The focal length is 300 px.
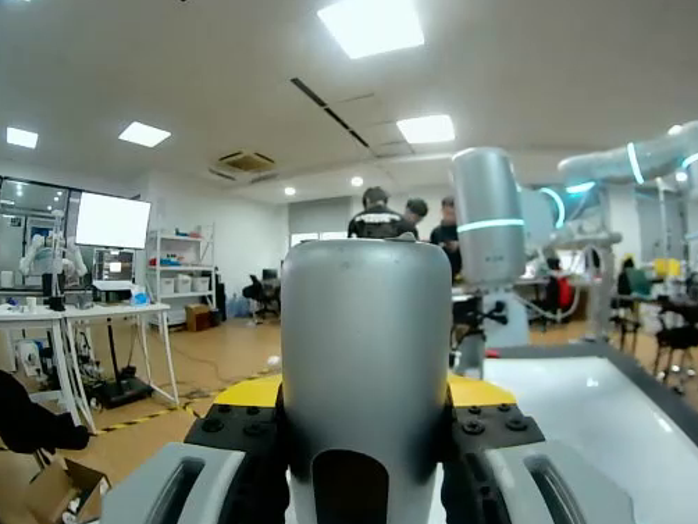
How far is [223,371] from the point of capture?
8.161 feet

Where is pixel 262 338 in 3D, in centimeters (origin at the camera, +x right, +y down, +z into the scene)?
(-122.2, 107.0, 391.3)

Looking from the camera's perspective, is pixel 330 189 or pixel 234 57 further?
pixel 330 189

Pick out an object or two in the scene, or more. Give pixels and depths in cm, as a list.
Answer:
- probe (366, 367): 7.1 cm

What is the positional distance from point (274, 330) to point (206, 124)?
311.5 cm

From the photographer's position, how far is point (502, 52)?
164.8cm

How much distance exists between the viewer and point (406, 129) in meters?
3.158

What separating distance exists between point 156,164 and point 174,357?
9.834ft

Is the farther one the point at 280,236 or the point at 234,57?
the point at 280,236

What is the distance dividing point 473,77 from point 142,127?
11.708 ft

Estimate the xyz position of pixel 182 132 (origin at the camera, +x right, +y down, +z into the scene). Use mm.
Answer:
(-2069, -1550, 2948)

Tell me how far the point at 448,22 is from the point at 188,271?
16.080 feet

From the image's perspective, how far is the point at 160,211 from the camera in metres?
4.026

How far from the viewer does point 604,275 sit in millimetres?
1622

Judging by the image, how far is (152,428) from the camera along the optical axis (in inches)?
51.24

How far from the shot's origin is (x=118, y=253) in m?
1.668

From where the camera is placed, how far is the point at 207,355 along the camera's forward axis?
9.597 ft

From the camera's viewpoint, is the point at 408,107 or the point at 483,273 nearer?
the point at 483,273
